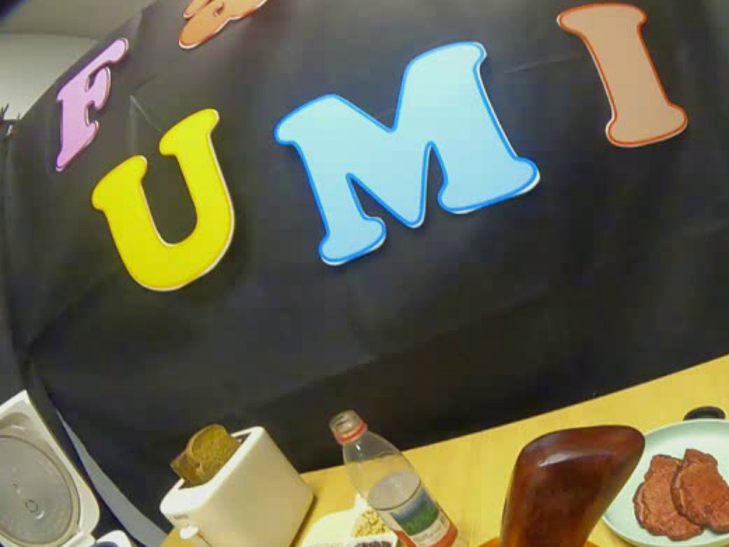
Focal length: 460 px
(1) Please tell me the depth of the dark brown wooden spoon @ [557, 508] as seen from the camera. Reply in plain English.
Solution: Close to 7.1 centimetres.
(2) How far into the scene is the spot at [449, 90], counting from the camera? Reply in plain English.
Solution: Roughly 65.6 centimetres from the viewpoint.
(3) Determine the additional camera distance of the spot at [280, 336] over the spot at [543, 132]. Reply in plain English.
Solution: Around 16.4 centimetres deeper.
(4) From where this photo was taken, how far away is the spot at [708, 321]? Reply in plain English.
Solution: It's about 58.8 centimetres away.
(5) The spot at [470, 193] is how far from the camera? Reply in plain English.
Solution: 66.8 centimetres or so.
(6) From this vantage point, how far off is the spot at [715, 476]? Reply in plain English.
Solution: Maybe 28.6 centimetres.
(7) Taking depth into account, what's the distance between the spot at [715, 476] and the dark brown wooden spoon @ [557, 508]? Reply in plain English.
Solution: ~39.5 centimetres
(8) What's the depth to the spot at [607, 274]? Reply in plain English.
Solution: Estimated at 63.0 centimetres.
